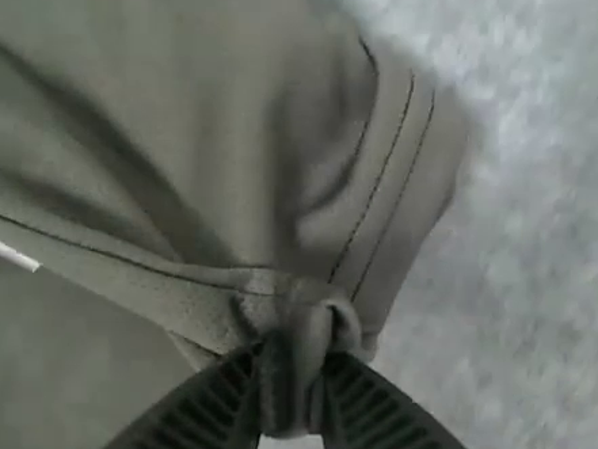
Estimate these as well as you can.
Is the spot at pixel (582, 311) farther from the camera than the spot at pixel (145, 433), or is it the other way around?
the spot at pixel (582, 311)
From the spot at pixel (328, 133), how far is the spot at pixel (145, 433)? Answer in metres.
approx 0.098 metres
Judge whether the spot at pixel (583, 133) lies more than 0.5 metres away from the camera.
No
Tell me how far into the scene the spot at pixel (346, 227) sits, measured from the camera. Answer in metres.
0.165 metres or so.
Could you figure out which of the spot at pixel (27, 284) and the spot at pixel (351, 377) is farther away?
That would be the spot at pixel (27, 284).
